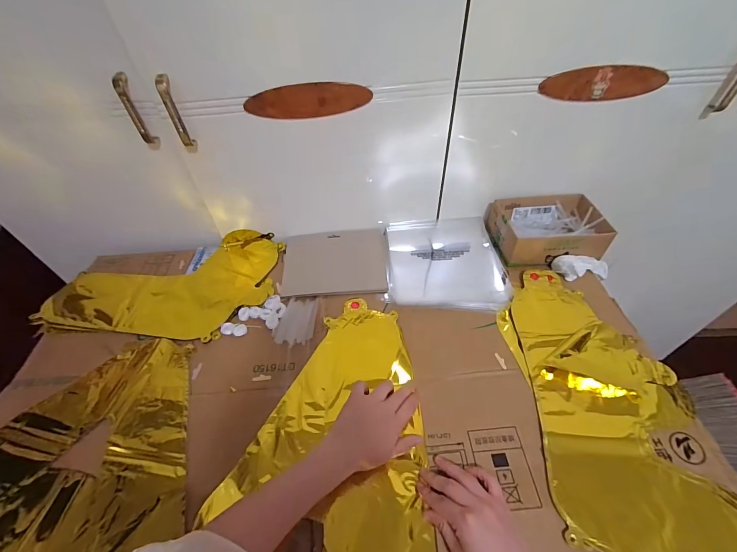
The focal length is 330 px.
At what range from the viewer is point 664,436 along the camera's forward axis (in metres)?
0.440

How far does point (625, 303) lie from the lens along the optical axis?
127.8 centimetres

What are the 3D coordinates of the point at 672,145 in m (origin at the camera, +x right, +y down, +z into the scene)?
(0.916, -0.395, 1.010)

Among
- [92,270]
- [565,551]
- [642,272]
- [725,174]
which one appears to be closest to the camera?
[565,551]

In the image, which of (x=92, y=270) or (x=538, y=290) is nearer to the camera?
(x=538, y=290)

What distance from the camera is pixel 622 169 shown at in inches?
45.09

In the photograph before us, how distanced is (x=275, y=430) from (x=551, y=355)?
416 mm

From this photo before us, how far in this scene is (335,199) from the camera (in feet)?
2.282

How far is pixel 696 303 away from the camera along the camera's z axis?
1100 millimetres

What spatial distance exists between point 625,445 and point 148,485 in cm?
60.8

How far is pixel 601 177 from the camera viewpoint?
3.916 ft

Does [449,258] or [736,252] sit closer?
[449,258]

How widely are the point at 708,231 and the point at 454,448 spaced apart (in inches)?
45.07

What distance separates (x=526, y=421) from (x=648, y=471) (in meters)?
0.146

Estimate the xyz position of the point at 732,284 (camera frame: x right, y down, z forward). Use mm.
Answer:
(1096, 26, 1007)

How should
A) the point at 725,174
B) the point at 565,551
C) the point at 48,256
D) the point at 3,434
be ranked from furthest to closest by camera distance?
the point at 725,174
the point at 48,256
the point at 3,434
the point at 565,551

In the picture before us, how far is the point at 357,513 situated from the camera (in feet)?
1.287

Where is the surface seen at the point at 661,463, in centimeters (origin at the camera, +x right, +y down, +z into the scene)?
(36.7, 23.5, 41.9)

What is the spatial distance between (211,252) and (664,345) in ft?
4.969

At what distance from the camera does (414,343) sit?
1.789 feet

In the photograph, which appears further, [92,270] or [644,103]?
[644,103]

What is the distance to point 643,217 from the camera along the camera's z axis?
3.779ft

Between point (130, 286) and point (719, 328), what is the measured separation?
1.987 m
